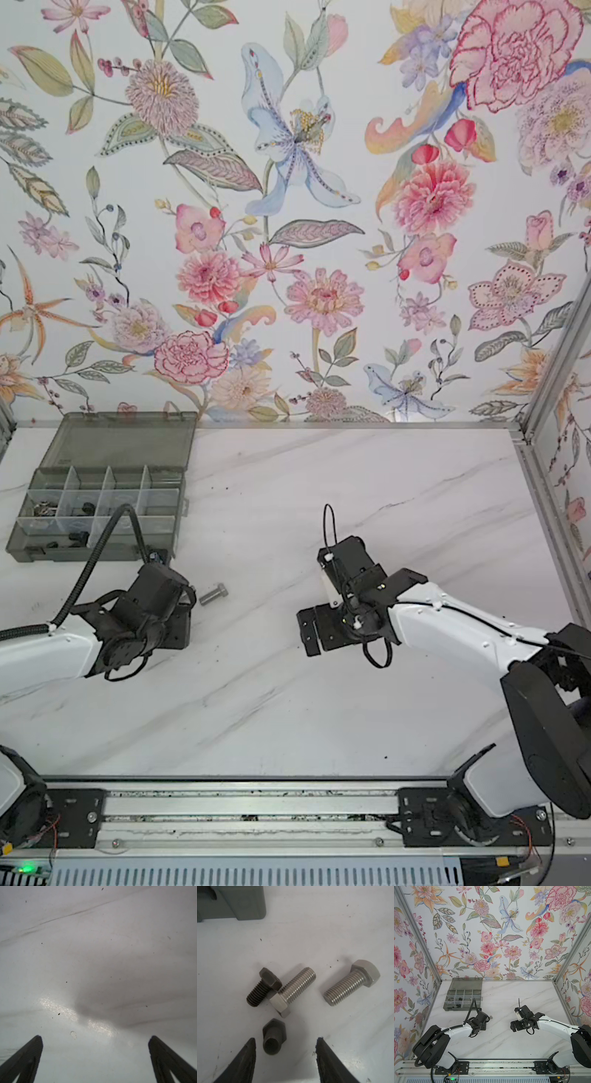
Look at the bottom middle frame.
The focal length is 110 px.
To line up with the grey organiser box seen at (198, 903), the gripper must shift left.
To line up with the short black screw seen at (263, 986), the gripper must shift left.
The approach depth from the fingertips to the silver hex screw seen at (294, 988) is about 1 inch.
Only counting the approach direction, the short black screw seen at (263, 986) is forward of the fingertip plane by 1 inch.
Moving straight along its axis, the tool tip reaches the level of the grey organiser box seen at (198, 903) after 2 inches.
